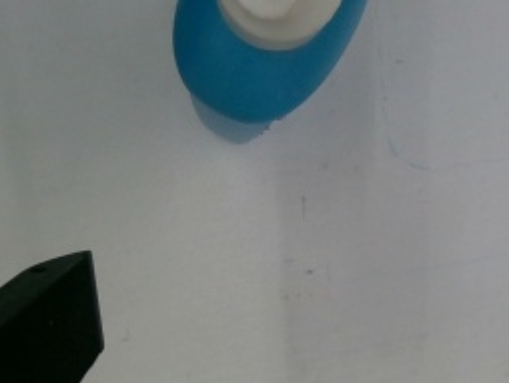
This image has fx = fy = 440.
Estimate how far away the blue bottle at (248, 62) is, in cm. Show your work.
True size: about 4.8 cm
Edges: (177, 62), (335, 62)
Apparent size = 335 - 177 = 158 px
Distance = focal length * true size / apparent size = 440 * 4.8 / 158 = 13.4 cm
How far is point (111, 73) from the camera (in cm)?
27.5
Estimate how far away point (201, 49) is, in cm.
12.2
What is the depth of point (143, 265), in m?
0.30
